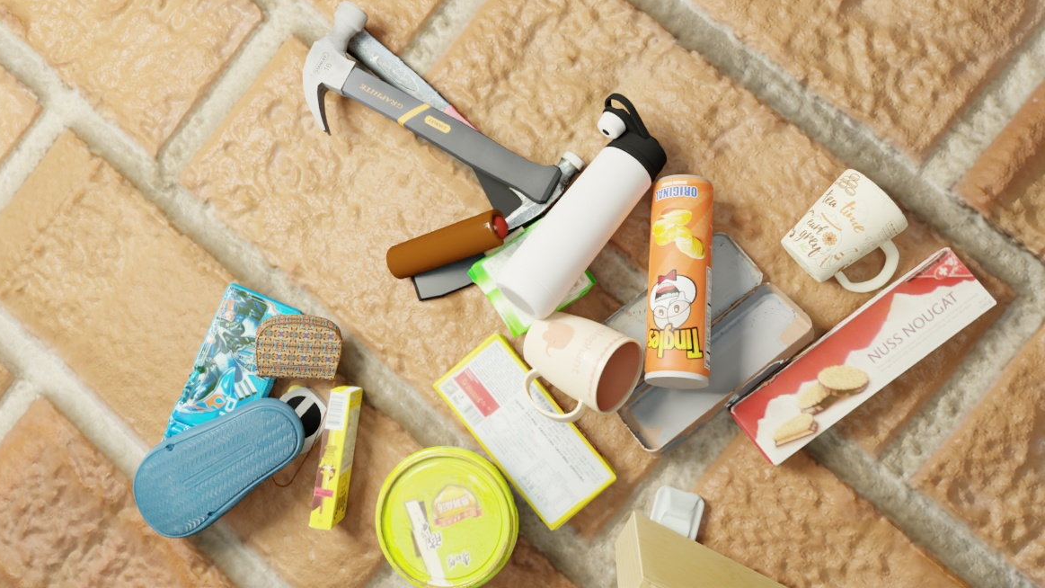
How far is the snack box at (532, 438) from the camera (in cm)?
89.0
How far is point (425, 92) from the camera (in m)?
0.916
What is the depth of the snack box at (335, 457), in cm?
91.0
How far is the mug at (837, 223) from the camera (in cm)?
84.7
